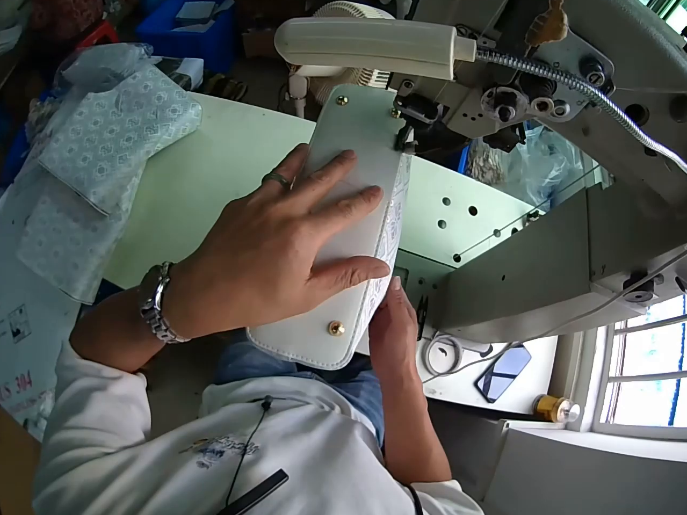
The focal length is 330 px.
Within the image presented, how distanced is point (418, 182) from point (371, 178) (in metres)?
0.562

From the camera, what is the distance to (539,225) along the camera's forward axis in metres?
0.433

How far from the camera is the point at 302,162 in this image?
10.90 inches

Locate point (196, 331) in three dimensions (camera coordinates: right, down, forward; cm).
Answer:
(-10.6, 5.4, 21.8)

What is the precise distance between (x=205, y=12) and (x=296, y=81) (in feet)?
4.879

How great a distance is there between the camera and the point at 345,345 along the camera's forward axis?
0.826 ft

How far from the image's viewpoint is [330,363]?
9.86 inches

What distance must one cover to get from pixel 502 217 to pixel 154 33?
6.494 feet

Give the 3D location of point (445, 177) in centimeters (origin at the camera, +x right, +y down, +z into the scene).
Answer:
(26.8, -20.8, 82.1)

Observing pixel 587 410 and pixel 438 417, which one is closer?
pixel 587 410

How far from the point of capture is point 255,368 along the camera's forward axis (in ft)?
2.019

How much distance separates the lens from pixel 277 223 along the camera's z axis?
21.2 cm

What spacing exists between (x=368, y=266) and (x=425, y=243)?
56.4cm

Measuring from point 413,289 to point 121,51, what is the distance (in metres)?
1.140

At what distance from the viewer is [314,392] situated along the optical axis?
1.944 feet

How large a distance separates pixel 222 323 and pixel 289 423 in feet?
0.865

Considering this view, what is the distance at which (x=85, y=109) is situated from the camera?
56.8 centimetres

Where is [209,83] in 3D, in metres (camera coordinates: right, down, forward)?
(-0.653, -0.847, 1.357)

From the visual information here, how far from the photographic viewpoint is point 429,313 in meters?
0.721
